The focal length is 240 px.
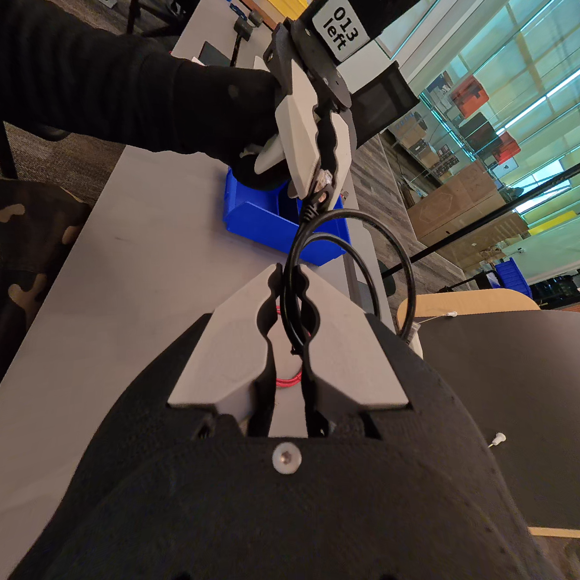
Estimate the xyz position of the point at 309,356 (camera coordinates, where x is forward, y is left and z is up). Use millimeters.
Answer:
(76, -6, -21)

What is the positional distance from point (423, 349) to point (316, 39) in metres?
0.435

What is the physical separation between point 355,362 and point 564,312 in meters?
0.576

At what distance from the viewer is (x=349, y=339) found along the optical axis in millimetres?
83

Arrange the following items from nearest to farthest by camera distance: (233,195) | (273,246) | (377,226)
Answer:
(377,226) → (233,195) → (273,246)

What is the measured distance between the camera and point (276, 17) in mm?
1364

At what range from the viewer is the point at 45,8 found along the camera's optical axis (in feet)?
0.724

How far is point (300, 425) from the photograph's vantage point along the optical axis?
1.389 feet

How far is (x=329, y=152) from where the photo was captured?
17.6 centimetres

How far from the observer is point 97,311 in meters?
0.322

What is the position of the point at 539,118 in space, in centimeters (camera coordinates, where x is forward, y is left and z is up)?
(429.1, -439.7, 301.8)

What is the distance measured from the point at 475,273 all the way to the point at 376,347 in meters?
5.255

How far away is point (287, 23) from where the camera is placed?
18.1cm

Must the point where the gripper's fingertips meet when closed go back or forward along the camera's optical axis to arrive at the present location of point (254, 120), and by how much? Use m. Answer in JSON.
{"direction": "forward", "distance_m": 0.059}

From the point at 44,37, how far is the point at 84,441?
0.394m

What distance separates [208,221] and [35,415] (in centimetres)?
37.5

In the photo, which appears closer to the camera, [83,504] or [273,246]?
[83,504]

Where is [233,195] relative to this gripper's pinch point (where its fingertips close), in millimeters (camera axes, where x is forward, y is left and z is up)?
(341, 116, 177)

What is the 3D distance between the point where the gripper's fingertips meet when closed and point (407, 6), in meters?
0.201

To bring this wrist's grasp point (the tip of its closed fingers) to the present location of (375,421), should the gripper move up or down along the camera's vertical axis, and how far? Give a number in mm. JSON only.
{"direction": "down", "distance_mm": 47}

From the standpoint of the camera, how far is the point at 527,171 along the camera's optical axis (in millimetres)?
4496

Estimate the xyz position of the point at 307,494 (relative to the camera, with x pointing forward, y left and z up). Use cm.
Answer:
(4.5, -0.3, -3.7)

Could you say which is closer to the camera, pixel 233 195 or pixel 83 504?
pixel 83 504

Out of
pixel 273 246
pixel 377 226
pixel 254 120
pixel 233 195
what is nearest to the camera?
pixel 377 226

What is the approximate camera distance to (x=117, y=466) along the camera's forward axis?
0.051m

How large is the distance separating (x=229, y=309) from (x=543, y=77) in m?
6.724
